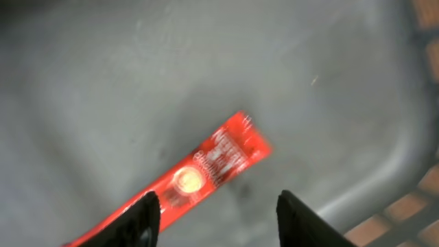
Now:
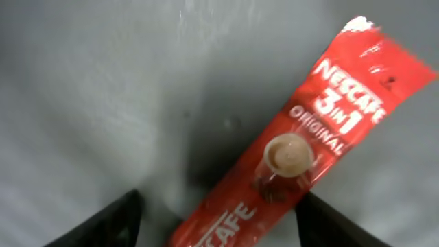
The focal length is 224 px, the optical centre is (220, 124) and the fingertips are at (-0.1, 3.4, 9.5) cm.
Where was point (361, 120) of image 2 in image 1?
[231, 167]
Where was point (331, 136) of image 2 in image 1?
[214, 173]
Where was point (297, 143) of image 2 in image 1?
[194, 173]
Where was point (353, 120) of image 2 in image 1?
[228, 166]
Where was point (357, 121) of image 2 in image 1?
[229, 167]
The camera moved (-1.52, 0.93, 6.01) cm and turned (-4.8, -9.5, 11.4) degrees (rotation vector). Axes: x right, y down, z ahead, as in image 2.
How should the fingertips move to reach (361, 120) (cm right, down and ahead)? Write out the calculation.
Same point in image 1: (231, 167)
Lens distortion: small
Corrected for the turn = (231, 167) rotated by (4.8, 9.5, -11.4) degrees = (275, 142)
Disparity in x = 275 - 361 = -86 px
Pixels from centre = 275 - 220 = 55 px
Depth = (focal length × move right - pixels from centre × move ahead) / disparity = (224 × (-1.52) - 55 × 6.01) / (-86) = (-340.48 - 330.55) / (-86) = -671.03 / (-86) = 7.8 cm
Right of the camera = (x - centre x) × depth / focal length = (361 - 220) × 7.8 / 224 = 4.9 cm
Down from the camera = (y - centre y) × depth / focal length = (120 - 124) × 7.8 / 224 = -0.1 cm
From the fingertips = (right, down, depth) - fingertips = (4.9, -0.1, 7.8) - (-0.1, 3.4, 9.5) = (5.0, -3.5, -1.7) cm
Between the fingers? no
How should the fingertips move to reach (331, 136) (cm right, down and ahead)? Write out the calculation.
Same point in image 1: (214, 173)
Lens distortion: small
Corrected for the turn = (214, 173) rotated by (4.8, 9.5, -11.4) degrees = (259, 151)
Disparity in x = 259 - 331 = -72 px
Pixels from centre = 259 - 220 = 39 px
Depth = (focal length × move right - pixels from centre × move ahead) / disparity = (224 × (-1.52) - 39 × 6.01) / (-72) = (-340.48 - 234.39) / (-72) = -574.87 / (-72) = 8.0 cm
Right of the camera = (x - centre x) × depth / focal length = (331 - 220) × 8.0 / 224 = 4.0 cm
Down from the camera = (y - centre y) × depth / focal length = (136 - 124) × 8.0 / 224 = 0.4 cm
From the fingertips = (right, down, depth) - fingertips = (4.0, 0.4, 8.0) - (-0.1, 3.4, 9.5) = (4.1, -3.0, -1.5) cm
Between the fingers? no
